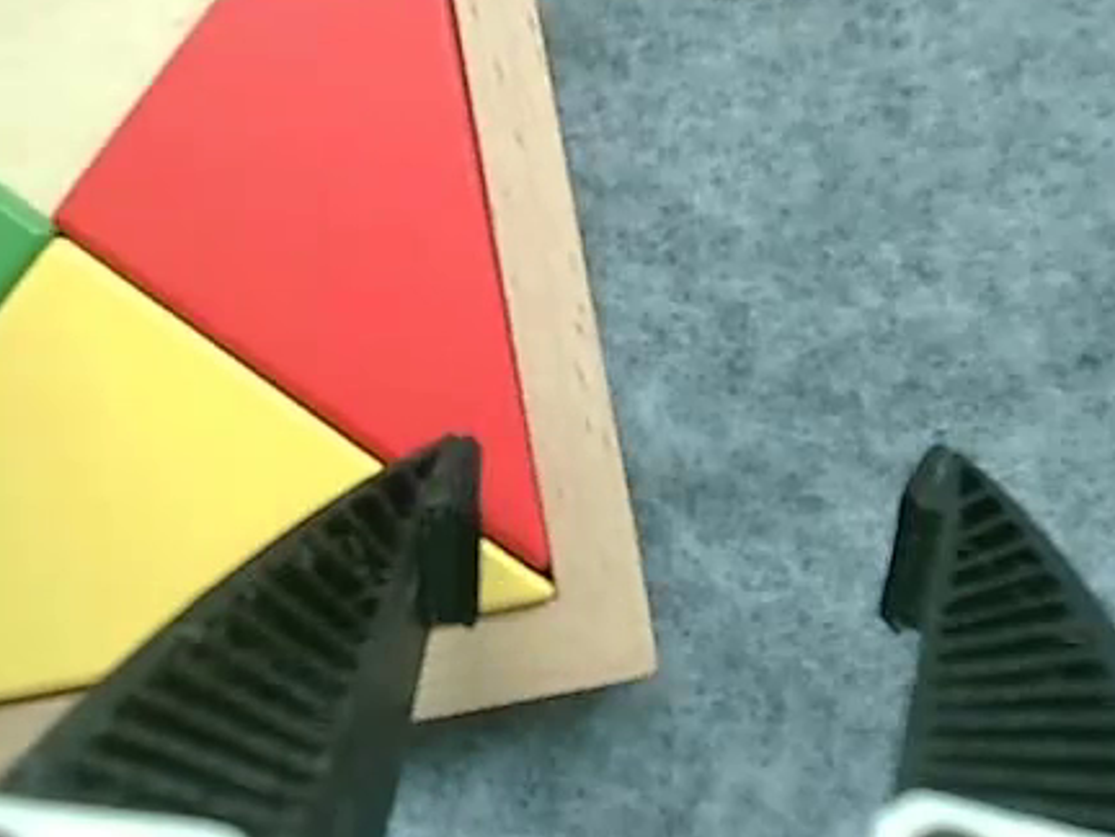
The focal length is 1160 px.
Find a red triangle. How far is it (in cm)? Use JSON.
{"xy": [285, 192], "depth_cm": 13.5}
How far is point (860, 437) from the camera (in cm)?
13.9
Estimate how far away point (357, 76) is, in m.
0.137
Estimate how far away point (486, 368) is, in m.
0.131
